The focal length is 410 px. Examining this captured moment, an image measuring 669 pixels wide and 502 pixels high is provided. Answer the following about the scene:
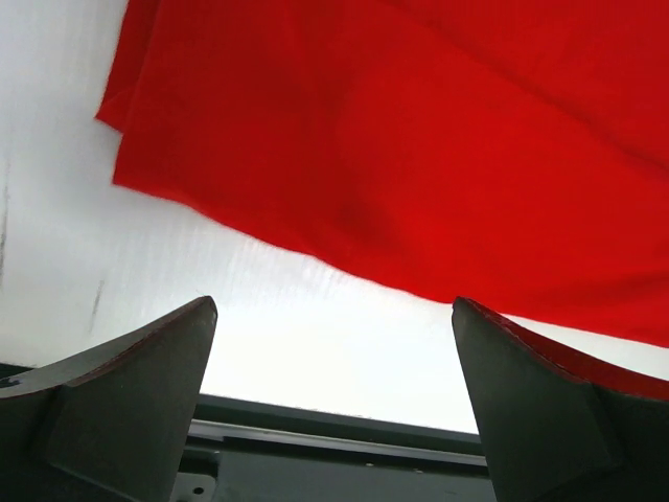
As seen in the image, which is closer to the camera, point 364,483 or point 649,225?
point 649,225

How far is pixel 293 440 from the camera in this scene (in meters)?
0.260

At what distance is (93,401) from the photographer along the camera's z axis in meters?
0.075

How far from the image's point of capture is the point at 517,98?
7.34 inches

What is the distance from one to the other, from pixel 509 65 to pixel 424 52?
0.133ft

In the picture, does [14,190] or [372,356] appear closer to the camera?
[14,190]

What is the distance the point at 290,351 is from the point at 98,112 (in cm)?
14.7

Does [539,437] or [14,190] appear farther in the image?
[14,190]

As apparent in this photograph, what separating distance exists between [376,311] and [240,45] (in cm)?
14.5

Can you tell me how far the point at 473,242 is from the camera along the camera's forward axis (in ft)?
0.702

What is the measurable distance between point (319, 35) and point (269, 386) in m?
0.182

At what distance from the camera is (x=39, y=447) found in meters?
0.062

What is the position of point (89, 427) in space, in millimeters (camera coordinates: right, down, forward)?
(-45, 31, 74)

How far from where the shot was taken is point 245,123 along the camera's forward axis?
0.167 meters

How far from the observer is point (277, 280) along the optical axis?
20.9cm

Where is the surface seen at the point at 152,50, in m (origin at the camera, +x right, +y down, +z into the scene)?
(-0.069, -0.078, 0.152)

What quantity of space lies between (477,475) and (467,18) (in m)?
0.304

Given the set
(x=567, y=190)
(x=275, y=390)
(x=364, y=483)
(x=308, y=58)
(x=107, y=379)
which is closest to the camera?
(x=107, y=379)

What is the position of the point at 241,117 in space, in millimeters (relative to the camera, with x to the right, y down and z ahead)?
(-38, -57, 166)

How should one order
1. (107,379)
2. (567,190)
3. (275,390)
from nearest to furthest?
(107,379), (567,190), (275,390)

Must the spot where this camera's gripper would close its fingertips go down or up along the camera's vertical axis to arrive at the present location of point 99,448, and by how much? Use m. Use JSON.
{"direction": "down", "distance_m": 0.019}

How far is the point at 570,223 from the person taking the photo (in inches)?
8.68

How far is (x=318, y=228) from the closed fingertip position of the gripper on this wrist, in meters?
0.056

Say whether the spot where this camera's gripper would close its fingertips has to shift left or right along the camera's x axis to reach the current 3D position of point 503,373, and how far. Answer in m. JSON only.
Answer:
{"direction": "right", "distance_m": 0.044}

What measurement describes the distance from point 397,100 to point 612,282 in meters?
0.176

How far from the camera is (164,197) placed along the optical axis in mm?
179

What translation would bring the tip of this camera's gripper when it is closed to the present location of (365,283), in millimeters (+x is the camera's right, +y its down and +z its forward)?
(17, -3, 70)
